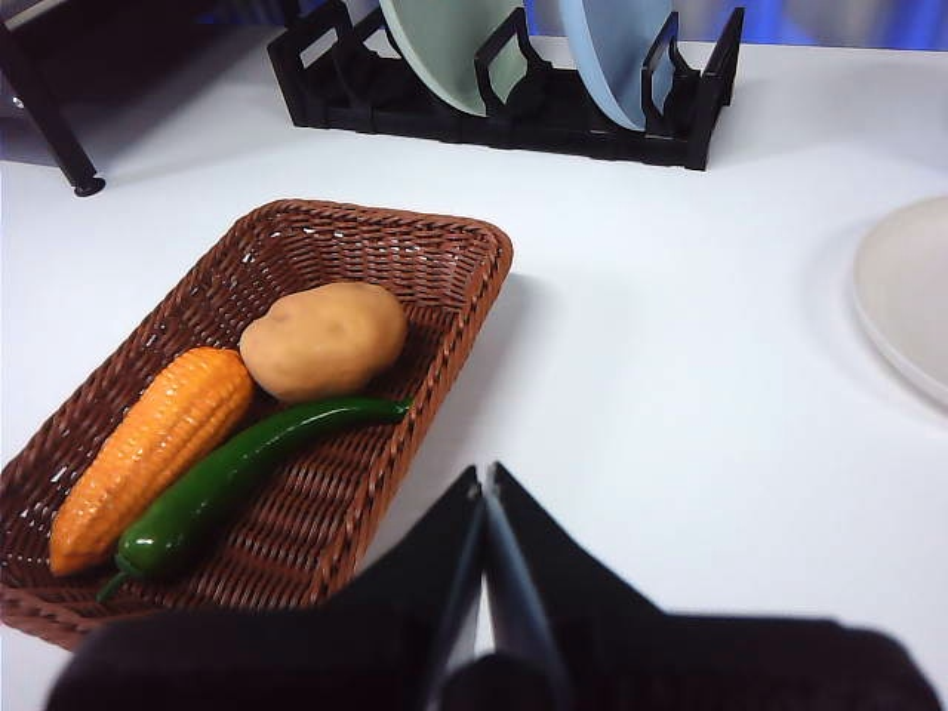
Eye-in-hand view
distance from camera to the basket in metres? Approx. 0.292 m.
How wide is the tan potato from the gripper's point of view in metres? Approx. 0.061 m.
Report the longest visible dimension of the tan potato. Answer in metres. Approx. 0.092 m.
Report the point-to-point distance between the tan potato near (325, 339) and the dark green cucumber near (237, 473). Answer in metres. Approx. 0.080 m.
